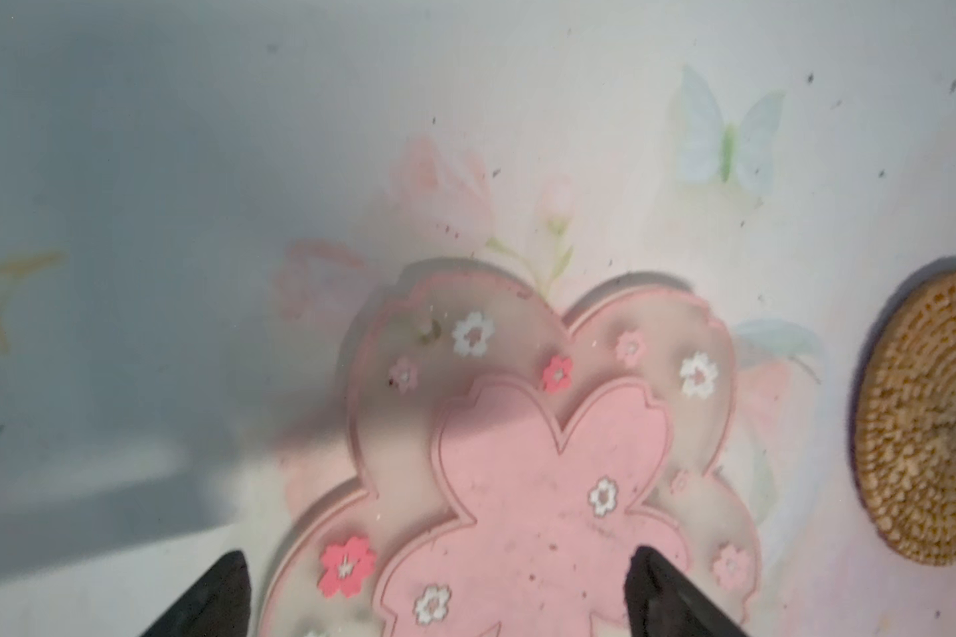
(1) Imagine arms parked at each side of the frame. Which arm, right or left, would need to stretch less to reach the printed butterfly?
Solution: right
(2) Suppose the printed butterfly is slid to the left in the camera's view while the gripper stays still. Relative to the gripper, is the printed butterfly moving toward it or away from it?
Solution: toward it
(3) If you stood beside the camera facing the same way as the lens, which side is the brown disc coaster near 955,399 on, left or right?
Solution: right
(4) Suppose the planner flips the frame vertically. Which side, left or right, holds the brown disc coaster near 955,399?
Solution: right
